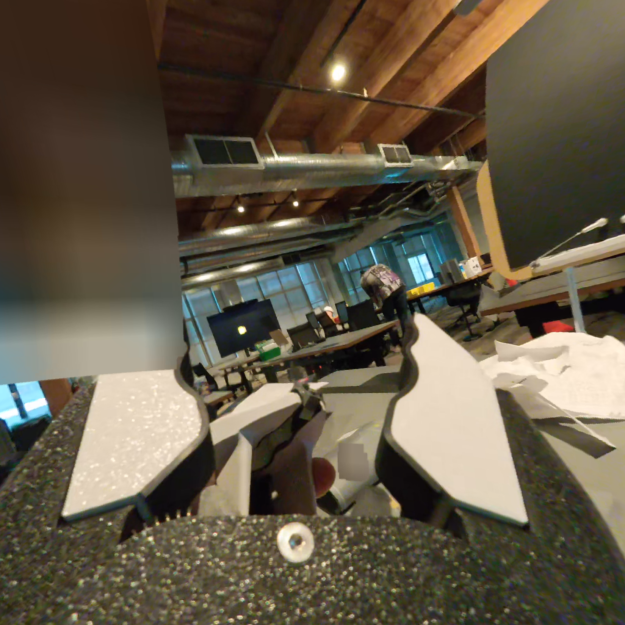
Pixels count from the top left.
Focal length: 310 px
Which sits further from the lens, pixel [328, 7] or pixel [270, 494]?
pixel [328, 7]

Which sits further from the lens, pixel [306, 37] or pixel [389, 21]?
pixel [389, 21]

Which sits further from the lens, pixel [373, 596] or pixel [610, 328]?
pixel [610, 328]

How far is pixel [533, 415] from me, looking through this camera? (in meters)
0.36m

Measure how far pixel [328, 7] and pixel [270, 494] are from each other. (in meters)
3.26m

